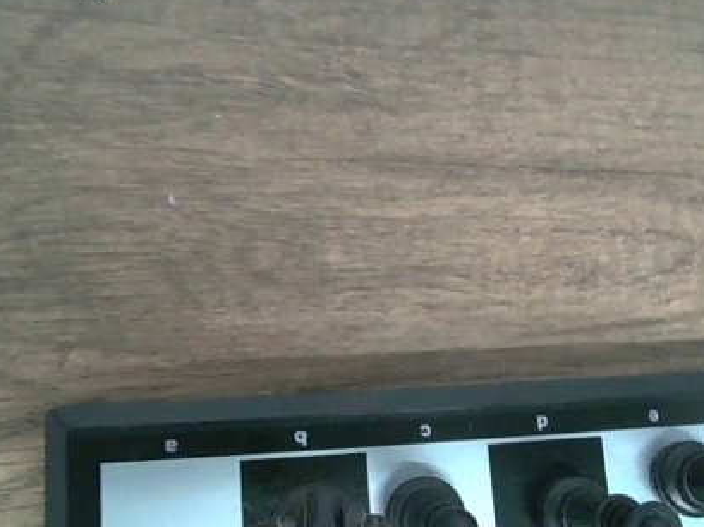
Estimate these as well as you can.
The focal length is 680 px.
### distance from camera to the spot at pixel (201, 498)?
15.6 centimeters

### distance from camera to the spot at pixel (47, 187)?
18.5 centimeters

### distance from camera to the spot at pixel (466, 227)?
20.4 centimeters

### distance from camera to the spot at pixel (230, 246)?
19.0 centimeters

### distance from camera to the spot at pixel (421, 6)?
22.1 centimeters

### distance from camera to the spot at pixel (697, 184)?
22.2 centimeters

